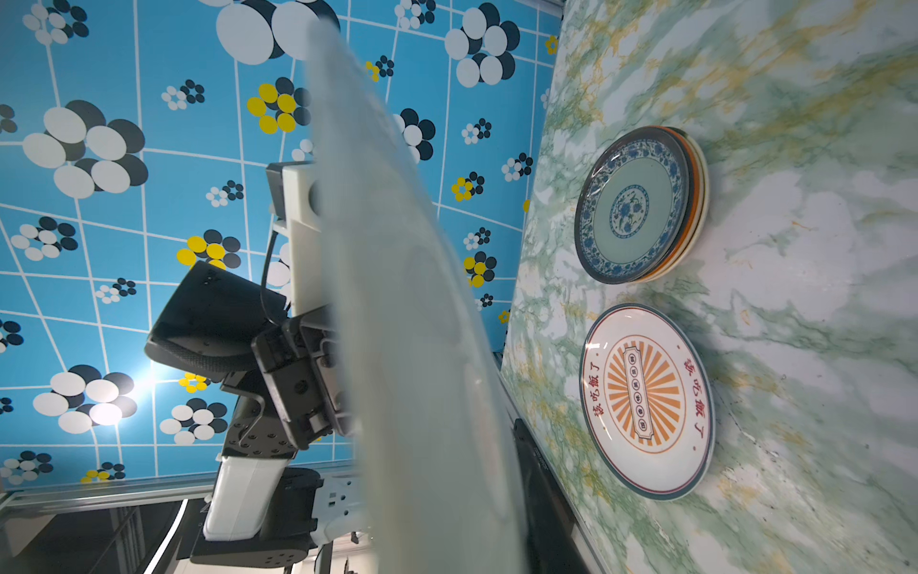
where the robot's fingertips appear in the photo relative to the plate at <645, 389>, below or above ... below
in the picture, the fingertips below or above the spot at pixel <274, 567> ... above
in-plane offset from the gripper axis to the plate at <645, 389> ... 0.169m to the right and 0.150m down
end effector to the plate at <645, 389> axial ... 0.186m
